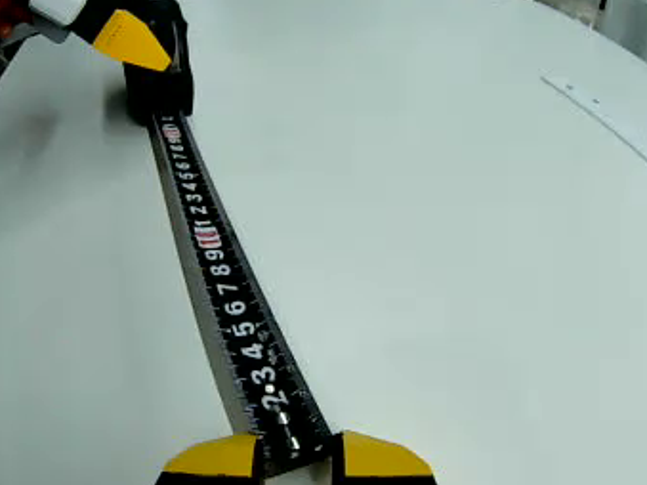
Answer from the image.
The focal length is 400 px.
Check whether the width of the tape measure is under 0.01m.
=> Nope
